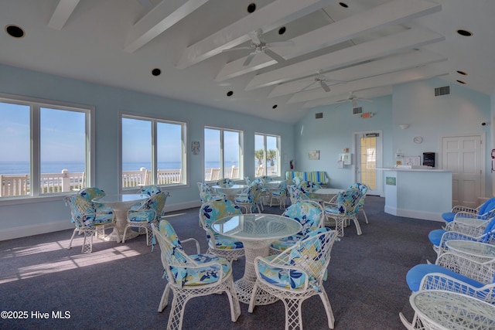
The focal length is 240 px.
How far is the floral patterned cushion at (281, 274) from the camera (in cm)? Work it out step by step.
Opposite edges: (257, 269), (305, 282)
Actual size ≈ 38.2 cm
Size in pixels = sqrt((305 - 257)^2 + (282 - 269)^2) = 50 px
Depth = focal length * actual size / size in pixels = 240 * 38.2 / 50 = 183.4 cm
